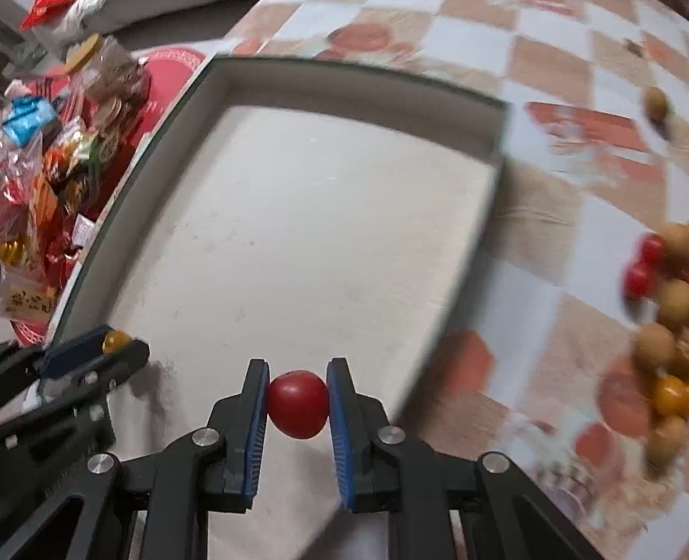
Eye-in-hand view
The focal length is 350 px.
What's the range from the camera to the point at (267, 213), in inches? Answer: 7.7 in
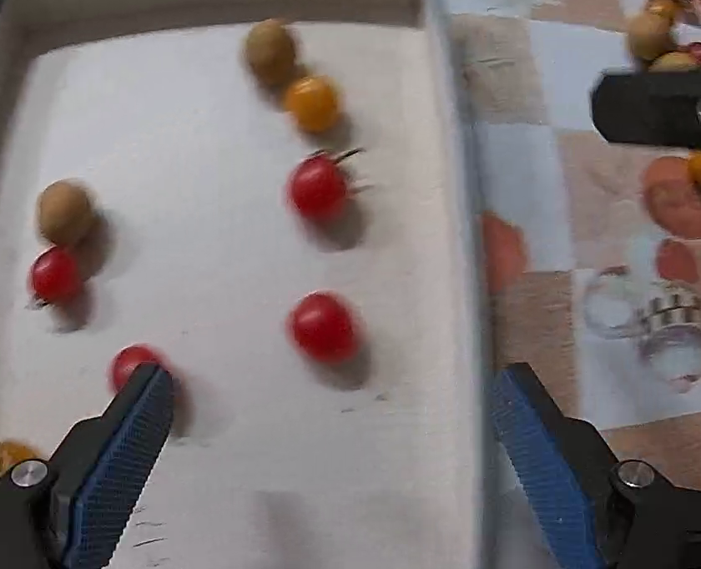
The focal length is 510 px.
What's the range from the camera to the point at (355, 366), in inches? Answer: 6.9 in
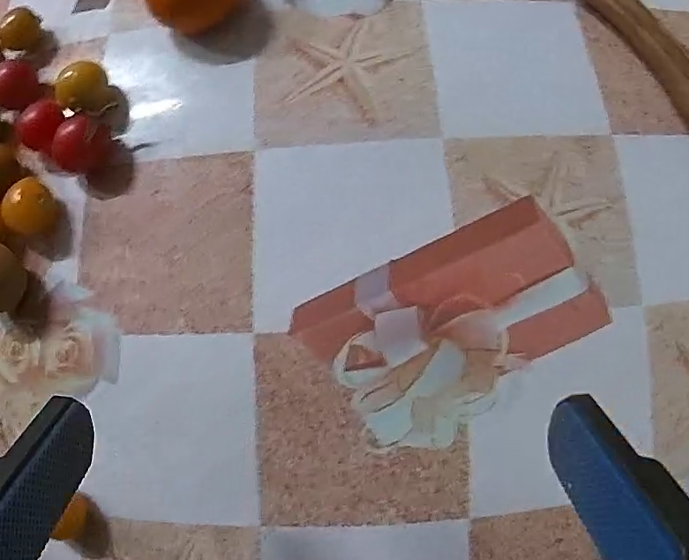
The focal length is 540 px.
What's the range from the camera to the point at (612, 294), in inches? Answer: 6.6 in
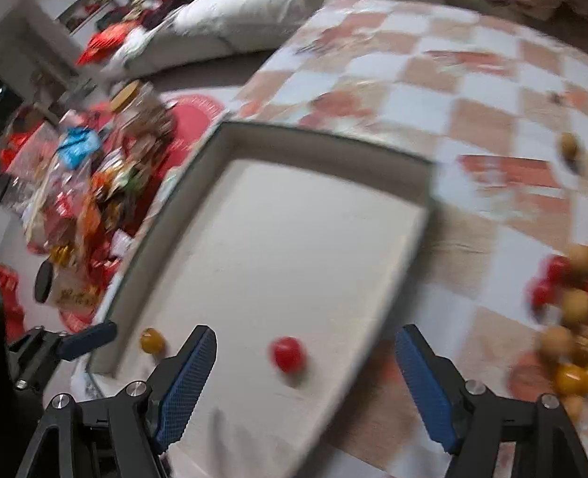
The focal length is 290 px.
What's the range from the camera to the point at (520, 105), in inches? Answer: 7.9 in
